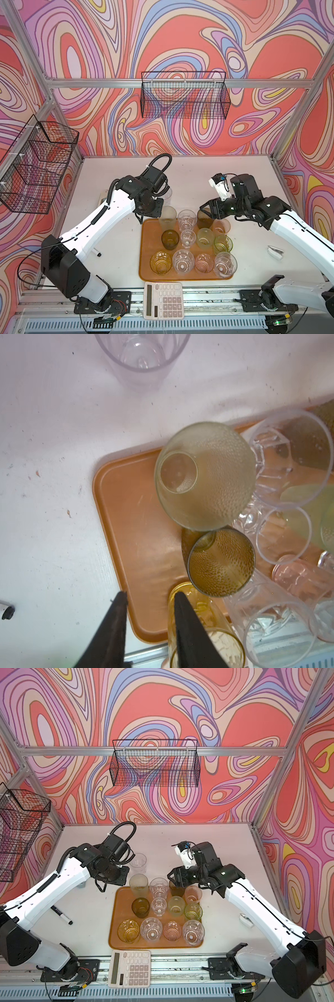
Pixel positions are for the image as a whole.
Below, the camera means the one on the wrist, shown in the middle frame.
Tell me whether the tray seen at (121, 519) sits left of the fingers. Yes.
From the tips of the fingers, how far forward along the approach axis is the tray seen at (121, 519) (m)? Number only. 0.161
